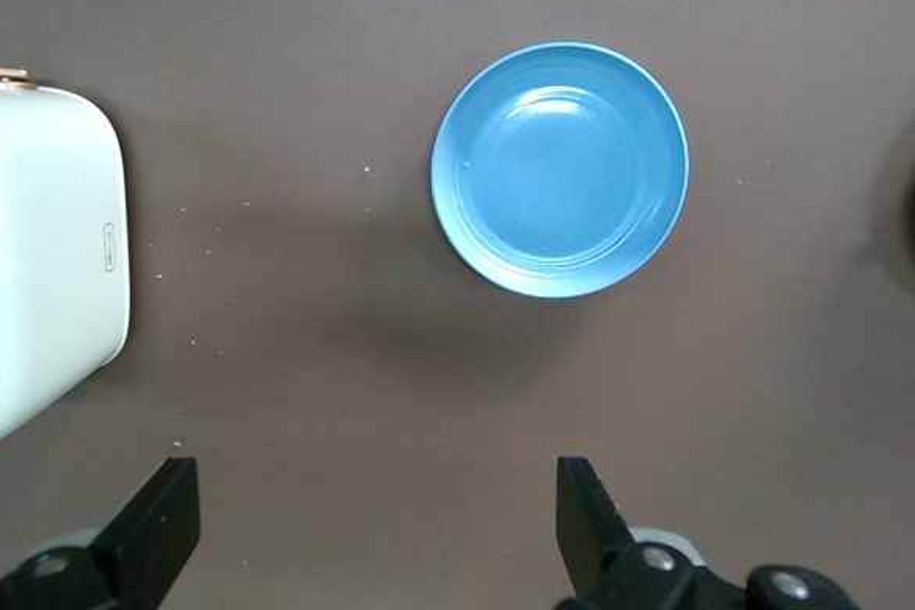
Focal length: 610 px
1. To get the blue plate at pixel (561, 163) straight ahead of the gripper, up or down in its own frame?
up
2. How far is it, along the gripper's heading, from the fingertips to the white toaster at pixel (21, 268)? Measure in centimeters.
about 20.2 centimeters
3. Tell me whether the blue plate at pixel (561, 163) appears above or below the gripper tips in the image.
above
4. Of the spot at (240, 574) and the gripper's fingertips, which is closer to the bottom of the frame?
the spot at (240, 574)
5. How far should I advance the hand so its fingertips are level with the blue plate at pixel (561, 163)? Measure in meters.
about 0.330 meters
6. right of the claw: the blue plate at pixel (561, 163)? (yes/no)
yes
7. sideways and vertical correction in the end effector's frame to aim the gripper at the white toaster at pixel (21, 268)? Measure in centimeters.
left 22.9 centimeters / up 2.7 centimeters
